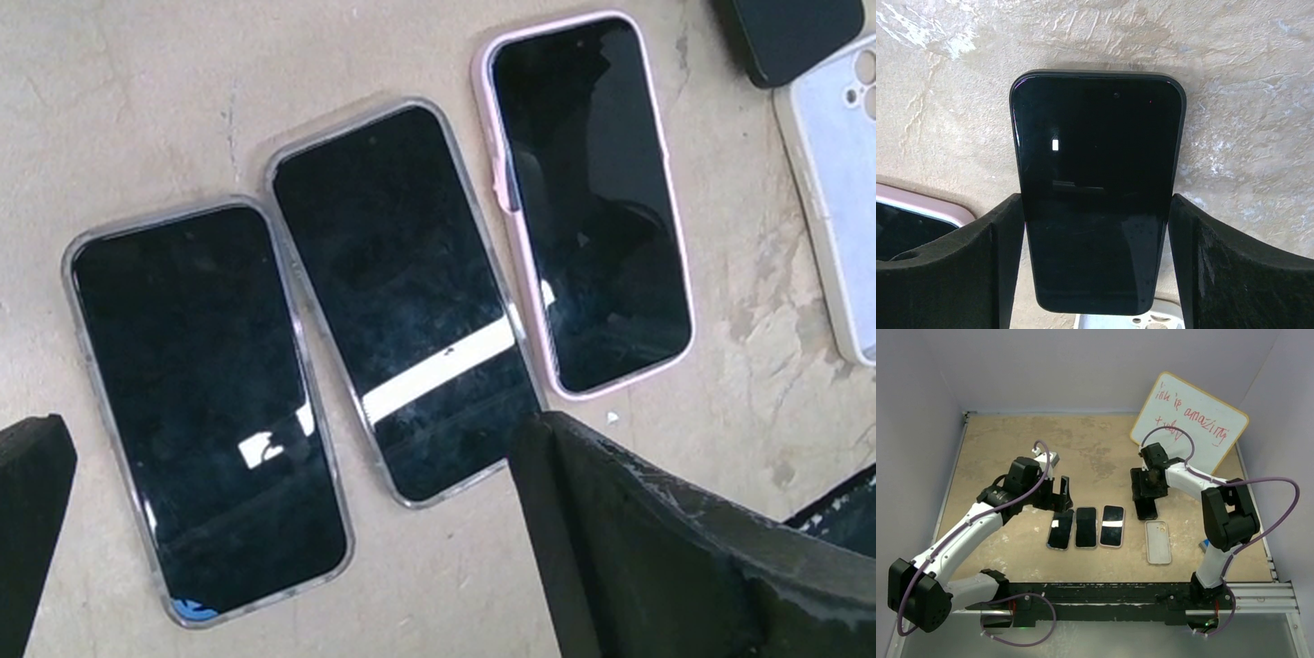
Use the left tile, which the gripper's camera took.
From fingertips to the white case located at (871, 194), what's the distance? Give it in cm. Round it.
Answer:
About 36 cm.
